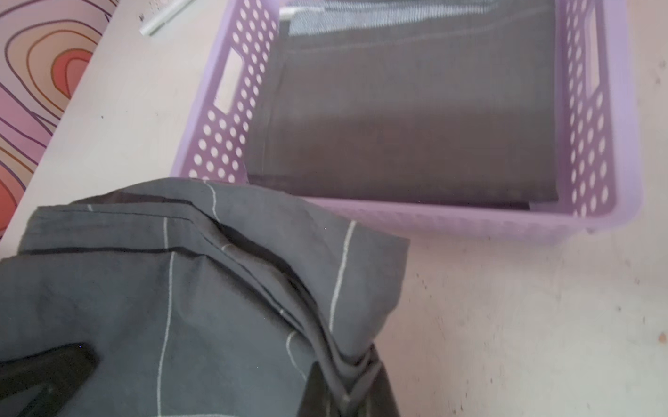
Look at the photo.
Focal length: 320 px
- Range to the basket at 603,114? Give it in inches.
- 7 in
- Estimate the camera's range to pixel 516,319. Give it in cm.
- 23 cm
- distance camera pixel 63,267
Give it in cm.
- 16 cm
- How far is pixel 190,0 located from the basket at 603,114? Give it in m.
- 0.59 m
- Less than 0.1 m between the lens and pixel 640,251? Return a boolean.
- false
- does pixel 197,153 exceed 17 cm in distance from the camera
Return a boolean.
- true
